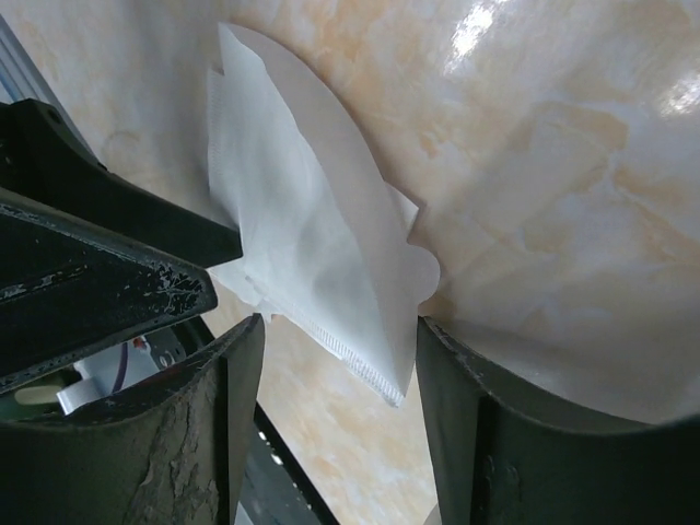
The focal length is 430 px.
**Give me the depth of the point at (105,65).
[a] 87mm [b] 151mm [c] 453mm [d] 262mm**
[d] 262mm

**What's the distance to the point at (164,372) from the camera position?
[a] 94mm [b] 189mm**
[a] 94mm

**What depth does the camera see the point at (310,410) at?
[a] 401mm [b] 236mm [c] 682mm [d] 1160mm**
[b] 236mm

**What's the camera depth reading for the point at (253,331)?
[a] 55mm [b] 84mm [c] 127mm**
[c] 127mm

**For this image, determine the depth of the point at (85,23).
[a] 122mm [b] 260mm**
[b] 260mm

